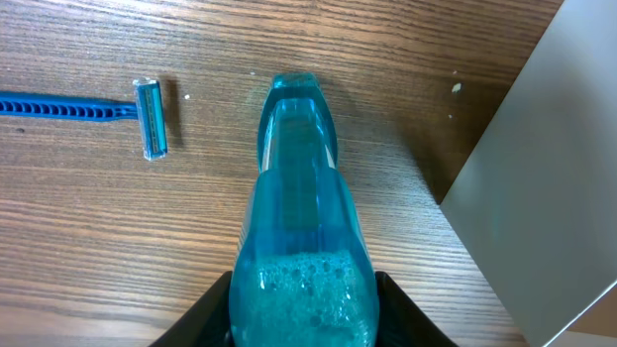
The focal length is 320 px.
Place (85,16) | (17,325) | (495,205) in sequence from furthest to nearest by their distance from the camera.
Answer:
(17,325) → (495,205) → (85,16)

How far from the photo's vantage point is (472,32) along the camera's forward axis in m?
0.17

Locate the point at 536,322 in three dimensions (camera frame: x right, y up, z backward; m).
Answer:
(0.100, -0.066, -0.140)

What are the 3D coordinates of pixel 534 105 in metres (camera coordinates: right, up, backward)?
(0.116, 0.035, -0.163)

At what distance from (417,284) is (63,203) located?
0.882 ft

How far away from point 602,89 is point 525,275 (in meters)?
0.09

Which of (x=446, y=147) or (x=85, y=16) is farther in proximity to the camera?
(x=446, y=147)

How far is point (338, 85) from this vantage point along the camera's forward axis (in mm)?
177

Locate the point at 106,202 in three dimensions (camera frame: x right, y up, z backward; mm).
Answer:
(-133, -19, -210)

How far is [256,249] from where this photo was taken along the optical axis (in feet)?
0.23

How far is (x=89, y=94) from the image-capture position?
173 mm

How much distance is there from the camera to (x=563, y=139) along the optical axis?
0.472 ft

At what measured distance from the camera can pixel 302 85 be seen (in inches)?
6.36

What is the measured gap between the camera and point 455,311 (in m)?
0.29

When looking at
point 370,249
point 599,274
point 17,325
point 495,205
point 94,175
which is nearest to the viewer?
point 599,274

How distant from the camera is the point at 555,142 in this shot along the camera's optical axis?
0.15 metres

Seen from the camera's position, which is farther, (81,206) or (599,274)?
(81,206)

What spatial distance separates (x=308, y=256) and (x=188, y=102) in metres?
0.14

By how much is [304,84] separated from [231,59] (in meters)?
0.04

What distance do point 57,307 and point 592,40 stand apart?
39.3 centimetres

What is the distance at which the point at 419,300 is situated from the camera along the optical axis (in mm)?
280

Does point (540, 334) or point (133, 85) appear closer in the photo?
point (540, 334)
